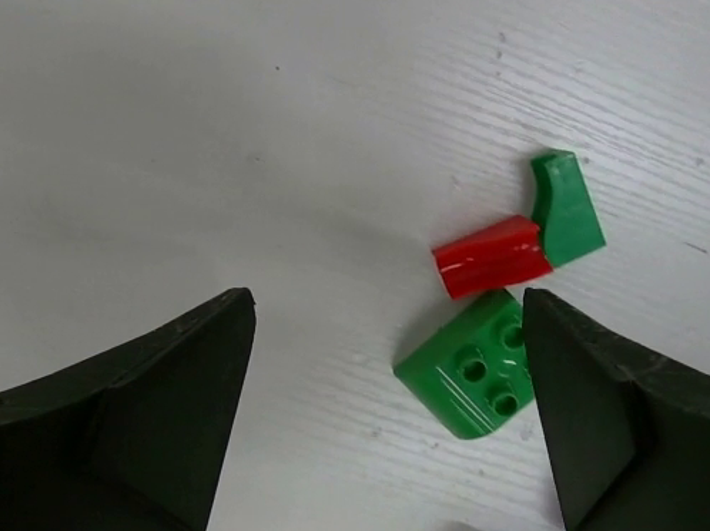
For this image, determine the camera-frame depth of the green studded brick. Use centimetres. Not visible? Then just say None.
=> 17.0
